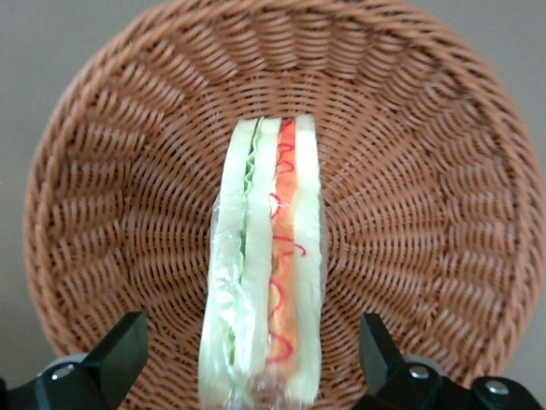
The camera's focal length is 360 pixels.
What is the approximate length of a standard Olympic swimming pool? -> 50 metres
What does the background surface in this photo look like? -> The background is a plain grey surface.
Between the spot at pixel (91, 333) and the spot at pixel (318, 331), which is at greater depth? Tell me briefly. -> I'd go with the spot at pixel (91, 333).
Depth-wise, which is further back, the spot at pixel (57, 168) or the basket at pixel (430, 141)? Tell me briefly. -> The basket at pixel (430, 141) is farther.
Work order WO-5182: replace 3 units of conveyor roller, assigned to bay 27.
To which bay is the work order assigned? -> The work order is assigned to bay 27.
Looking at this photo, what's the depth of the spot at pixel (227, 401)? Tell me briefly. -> The spot at pixel (227, 401) sits about 5.6 inches away.
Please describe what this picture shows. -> The picture shows a wrapped sandwich, or a toy resembling one, in a round brown woven basket, with two gripper jaws visible at the bottom edge.
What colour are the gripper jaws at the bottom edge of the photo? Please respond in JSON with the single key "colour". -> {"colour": "black"}
